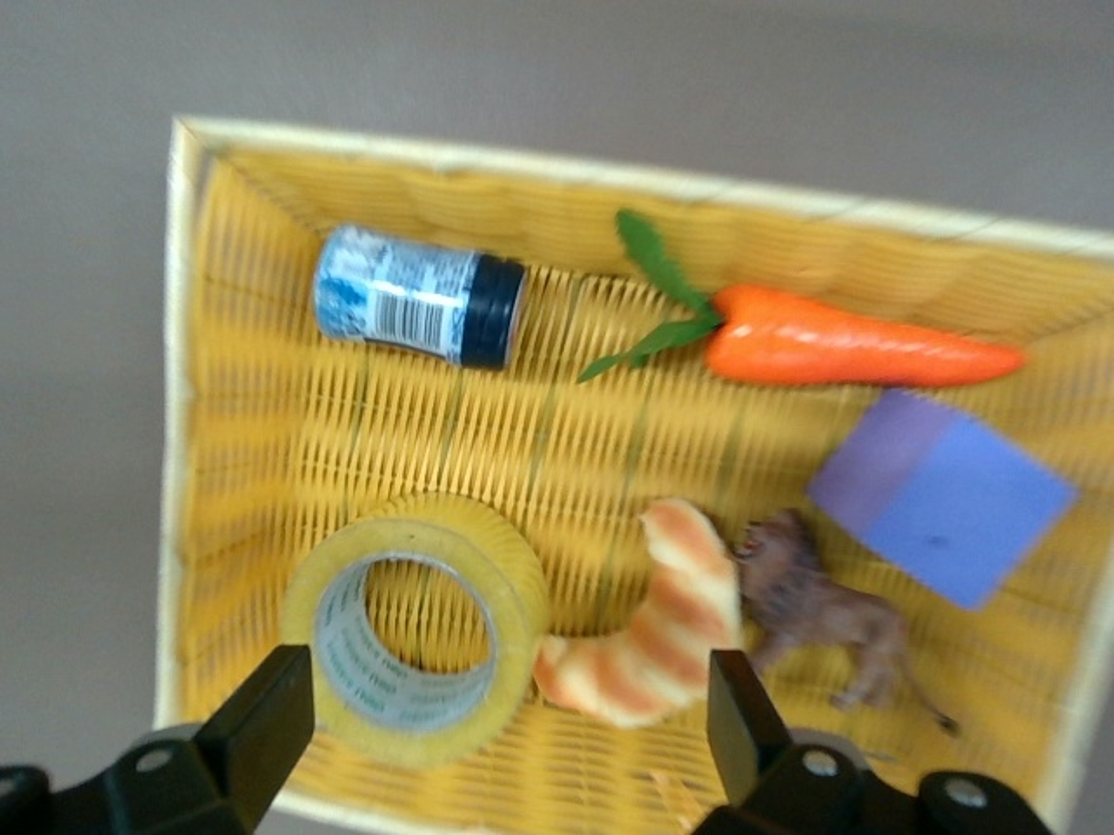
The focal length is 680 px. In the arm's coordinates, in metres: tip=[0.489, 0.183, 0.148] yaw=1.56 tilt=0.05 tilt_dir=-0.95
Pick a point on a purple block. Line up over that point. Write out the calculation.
Purple block: at (940, 496)
Where the gripper would land: (549, 495)
Gap right in the picture ≈ 0.154 m
Gap up in the picture ≈ 0.015 m
Picture right, in the arm's axes = (cos(yaw), sin(yaw)) = (cos(1.56), sin(1.56)) = (0.011, 1.000)
Picture up, in the arm's axes = (-sin(yaw), cos(yaw)) = (-1.000, 0.011)
Move = gap right · picture right + gap up · picture up = 0.154 · (0.011, 1.000) + 0.015 · (-1.000, 0.011) = (-0.013, 0.154) m
Target = tip + move = (0.489, 0.183) + (-0.013, 0.154) = (0.476, 0.337) m
Distance to move = √((-0.013)² + 0.154²) = 0.155 m
Lined up already (within 0.02 m)? 0.155 ≥ 0.02, so no
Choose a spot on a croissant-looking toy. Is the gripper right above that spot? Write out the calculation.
Croissant-looking toy: at (648, 625)
Where the gripper would land: (549, 495)
Gap right in the picture ≈ 0.046 m
Gap up in the picture ≈ -0.056 m
Picture right, in the arm's axes = (cos(yaw), sin(yaw)) = (cos(1.56), sin(1.56)) = (0.011, 1.000)
Picture up, in the arm's axes = (-sin(yaw), cos(yaw)) = (-1.000, 0.011)
Move = gap right · picture right + gap up · picture up = 0.046 · (0.011, 1.000) + (-0.056) · (-1.000, 0.011) = (0.057, 0.045) m
Target = tip + move = (0.489, 0.183) + (0.057, 0.045) = (0.546, 0.228) m
Distance to move = √(0.057² + 0.045²) = 0.073 m
Lined up (within 0.02 m)? 0.073 ≥ 0.02, so no
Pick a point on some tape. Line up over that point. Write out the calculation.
Tape: at (418, 627)
Where the gripper would land: (549, 495)
Gap right in the picture ≈ -0.068 m
Gap up in the picture ≈ -0.070 m
Picture right, in the arm's axes = (cos(yaw), sin(yaw)) = (cos(1.56), sin(1.56)) = (0.011, 1.000)
Picture up, in the arm's axes = (-sin(yaw), cos(yaw)) = (-1.000, 0.011)
Move = gap right · picture right + gap up · picture up = -0.068 · (0.011, 1.000) + (-0.070) · (-1.000, 0.011) = (0.069, -0.069) m
Target = tip + move = (0.489, 0.183) + (0.069, -0.069) = (0.558, 0.114) m
Distance to move = √(0.069² + (-0.069)²) = 0.098 m
Lined up already (within 0.02 m)? 0.098 ≥ 0.02, so no
